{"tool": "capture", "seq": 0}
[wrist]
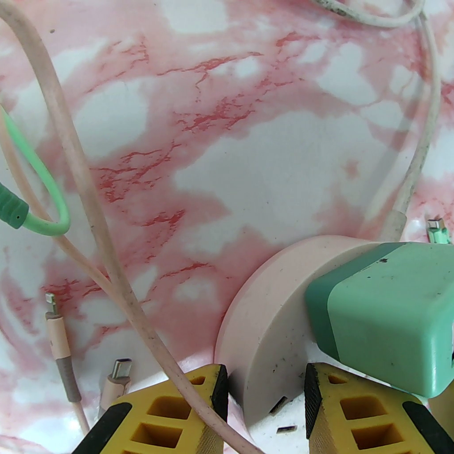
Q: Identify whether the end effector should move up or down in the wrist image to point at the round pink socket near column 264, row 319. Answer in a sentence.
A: To aim directly at the round pink socket near column 264, row 319, the end effector must shift, in its own camera frame, up.
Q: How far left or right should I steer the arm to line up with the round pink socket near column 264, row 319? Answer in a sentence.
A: With respect to the gripper tips, the lateral displacement of the round pink socket near column 264, row 319 is 0.5 cm to the right.
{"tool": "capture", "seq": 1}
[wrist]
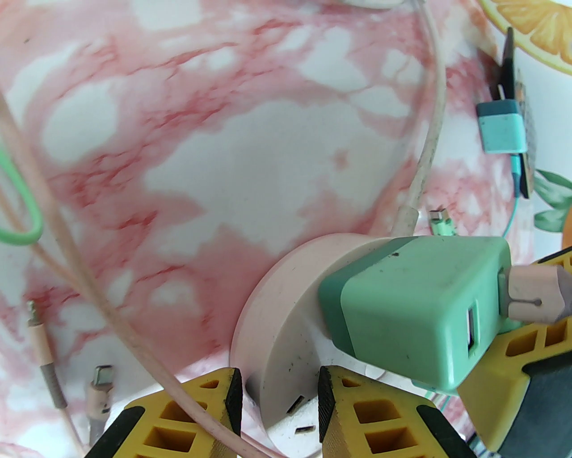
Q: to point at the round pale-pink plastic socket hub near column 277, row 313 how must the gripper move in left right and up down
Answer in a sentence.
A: The sideways and vertical offset from the gripper's axis to the round pale-pink plastic socket hub near column 277, row 313 is 0.6 cm to the right and 2.0 cm up.
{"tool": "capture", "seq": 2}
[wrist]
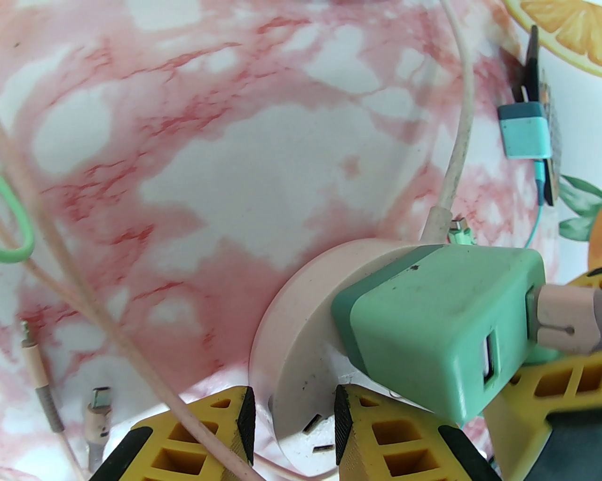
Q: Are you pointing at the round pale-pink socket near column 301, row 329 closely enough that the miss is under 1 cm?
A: No.
